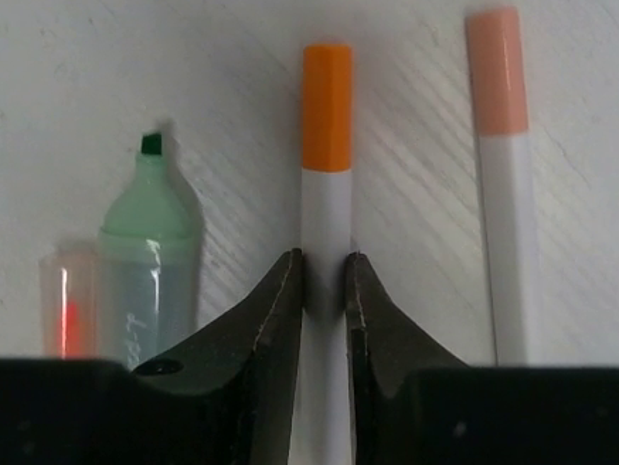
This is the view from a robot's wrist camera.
peach-capped pen position in the image: <504, 170>
Distance (pixel <322, 21>, pixel <431, 284>): 3 in
orange-capped pen (x, y): <327, 141>
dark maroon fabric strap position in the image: not in frame
green highlighter in view: yes
